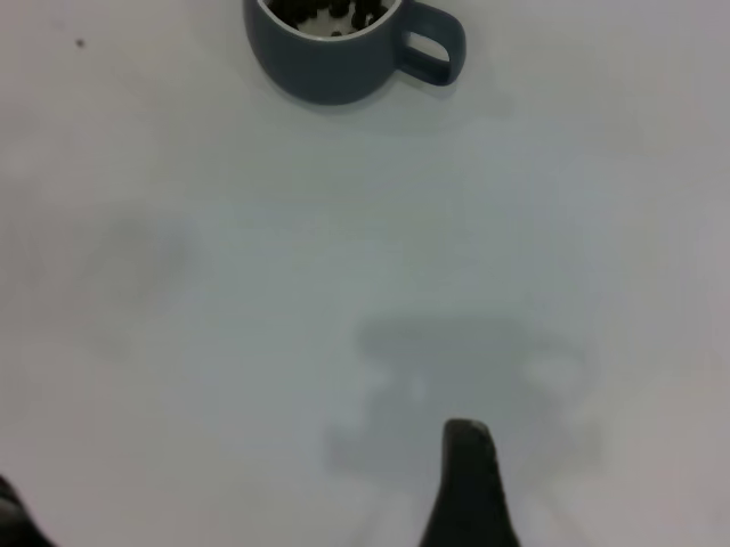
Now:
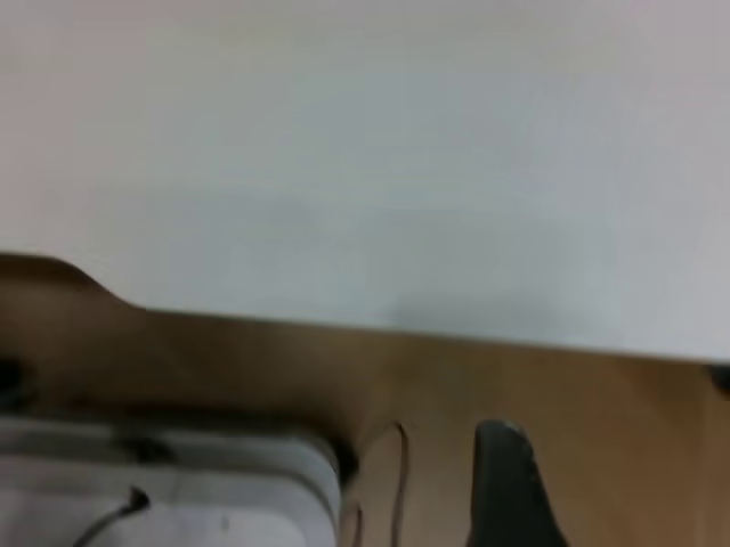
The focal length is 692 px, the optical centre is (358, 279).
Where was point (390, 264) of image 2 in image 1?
out of view
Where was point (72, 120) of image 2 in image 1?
[68, 338]
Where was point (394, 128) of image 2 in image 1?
[375, 444]
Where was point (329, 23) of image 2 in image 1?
[346, 325]
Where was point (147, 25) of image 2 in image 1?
[174, 272]
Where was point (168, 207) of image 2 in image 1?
[128, 453]
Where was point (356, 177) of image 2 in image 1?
[323, 481]
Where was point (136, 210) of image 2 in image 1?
[96, 446]
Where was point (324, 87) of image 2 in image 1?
[322, 383]
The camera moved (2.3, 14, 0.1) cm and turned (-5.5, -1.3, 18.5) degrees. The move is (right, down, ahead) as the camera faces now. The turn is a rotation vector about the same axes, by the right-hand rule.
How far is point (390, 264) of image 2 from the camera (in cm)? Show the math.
Same point in image 1: out of view, so can't triangulate
Depth: about 41.6 cm
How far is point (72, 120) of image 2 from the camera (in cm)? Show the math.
Same point in image 1: (68, 338)
Lens distortion: small
Corrected for the turn = (68, 338) rotated by (5.5, 1.3, -18.5) degrees = (111, 357)
Disparity in y = 357 - 120 = 237 px
Pixels from centre = 357 - 279 = 78 px
Depth = (focal length * move down - pixels from centre * move ahead) / disparity = (692 * 14 - 78 * 0.1) / 237 = (9688 - 7.8) / 237 = 9680.2 / 237 = 40.8 cm
